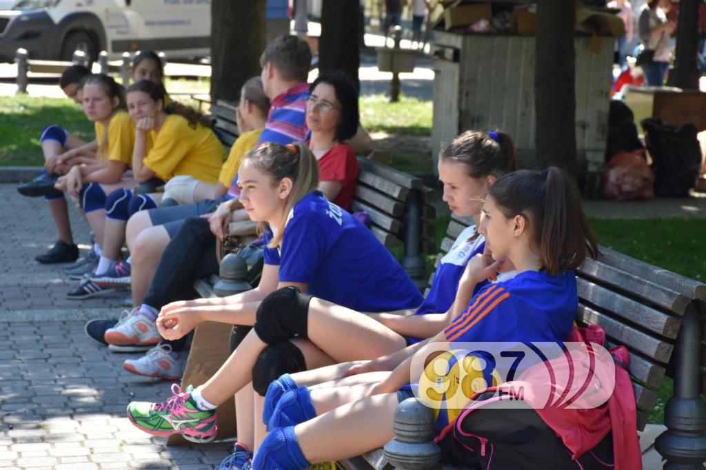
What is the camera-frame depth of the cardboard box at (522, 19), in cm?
1092.2
